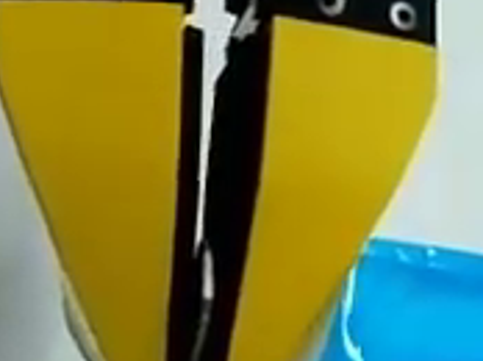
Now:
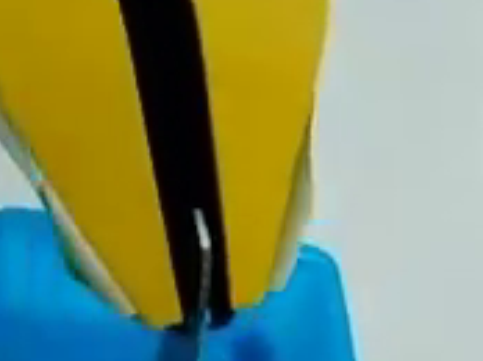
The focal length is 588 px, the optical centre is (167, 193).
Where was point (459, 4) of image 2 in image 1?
out of view
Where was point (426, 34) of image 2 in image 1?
out of view
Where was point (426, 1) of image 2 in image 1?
out of view
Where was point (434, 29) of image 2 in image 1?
out of view
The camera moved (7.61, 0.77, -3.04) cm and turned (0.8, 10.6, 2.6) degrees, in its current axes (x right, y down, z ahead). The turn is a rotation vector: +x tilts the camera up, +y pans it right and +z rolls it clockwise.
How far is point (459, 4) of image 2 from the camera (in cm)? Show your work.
Match in image 1: out of view, so can't triangulate
Depth ≈ 57.6 cm
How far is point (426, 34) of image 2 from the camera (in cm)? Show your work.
Match in image 1: out of view, so can't triangulate
Depth ≈ 49.1 cm
